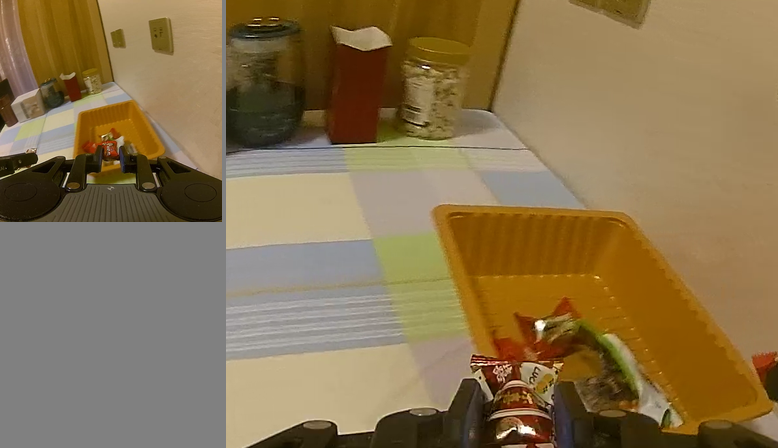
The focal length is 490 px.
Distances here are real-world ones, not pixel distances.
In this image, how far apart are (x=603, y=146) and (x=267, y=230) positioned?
411mm

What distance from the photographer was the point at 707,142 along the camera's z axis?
462 millimetres

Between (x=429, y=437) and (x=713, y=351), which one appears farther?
(x=713, y=351)

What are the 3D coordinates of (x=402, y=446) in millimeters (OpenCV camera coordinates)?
(-19, 41, 84)

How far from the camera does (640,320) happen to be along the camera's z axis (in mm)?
446

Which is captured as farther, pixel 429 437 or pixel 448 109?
pixel 448 109

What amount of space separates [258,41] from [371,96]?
172 millimetres

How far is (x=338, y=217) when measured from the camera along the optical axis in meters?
0.51

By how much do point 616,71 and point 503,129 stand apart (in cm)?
26.9

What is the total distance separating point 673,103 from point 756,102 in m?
0.11

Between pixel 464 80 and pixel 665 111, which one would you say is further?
pixel 464 80

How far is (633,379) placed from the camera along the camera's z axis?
325 millimetres

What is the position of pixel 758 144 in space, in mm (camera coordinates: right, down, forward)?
(237, -79, 407)

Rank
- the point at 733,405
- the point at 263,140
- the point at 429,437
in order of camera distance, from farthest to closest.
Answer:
1. the point at 263,140
2. the point at 733,405
3. the point at 429,437

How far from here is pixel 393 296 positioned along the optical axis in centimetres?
42.5

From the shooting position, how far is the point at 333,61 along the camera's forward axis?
60.7 cm

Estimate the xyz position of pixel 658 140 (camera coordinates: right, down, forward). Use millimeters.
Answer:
(174, -96, 526)

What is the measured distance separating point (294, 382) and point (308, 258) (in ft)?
0.49

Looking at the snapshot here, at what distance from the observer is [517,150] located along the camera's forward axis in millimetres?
748

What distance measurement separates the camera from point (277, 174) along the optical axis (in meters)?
0.56

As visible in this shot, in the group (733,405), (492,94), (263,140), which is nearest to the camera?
(733,405)

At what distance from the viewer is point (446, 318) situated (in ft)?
1.36

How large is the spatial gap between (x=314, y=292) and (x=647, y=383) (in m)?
0.29
